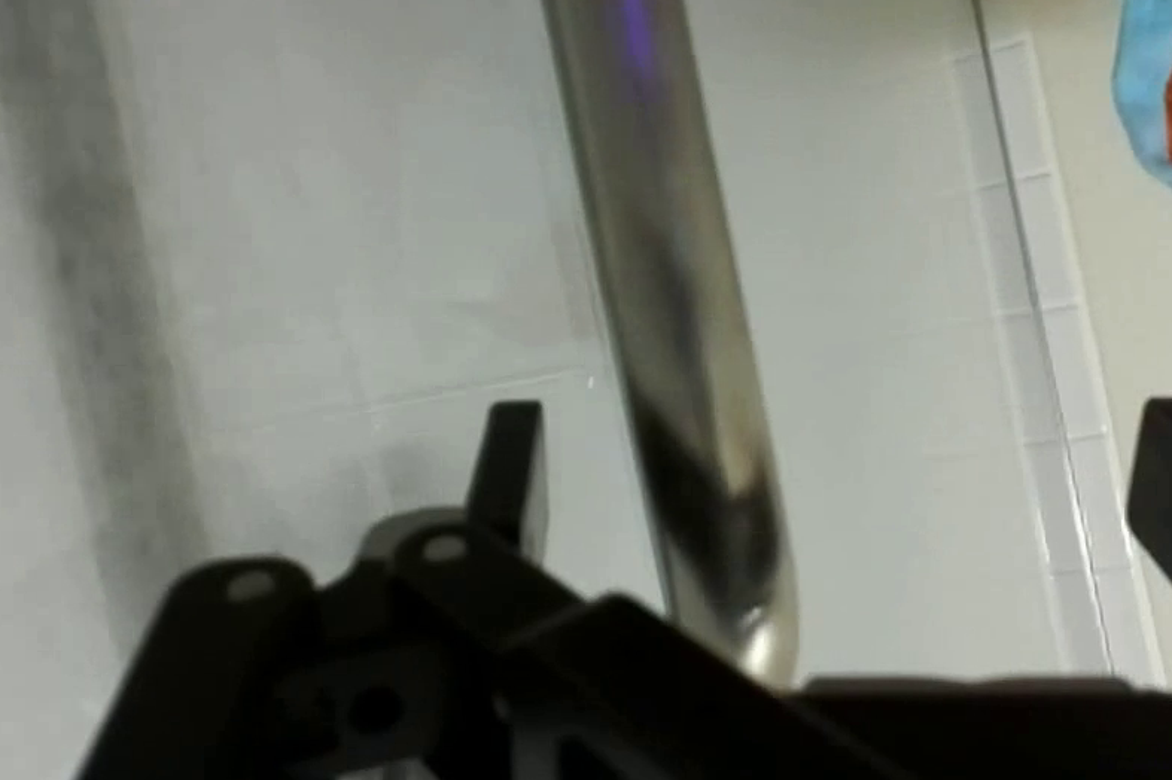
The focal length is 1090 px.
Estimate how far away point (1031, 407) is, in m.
0.949
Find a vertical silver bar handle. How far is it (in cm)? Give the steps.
Pixel: (647, 194)
Endpoints: (594, 250), (728, 223)
Size in the image = sqrt((728 - 594)^2 + (250 - 223)^2) = 137 px
True size: about 2.0 cm
Distance = focal length * true size / size in the image = 1090 * 2.0 / 137 = 15.9 cm
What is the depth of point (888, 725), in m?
0.092
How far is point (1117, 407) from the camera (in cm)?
91.3
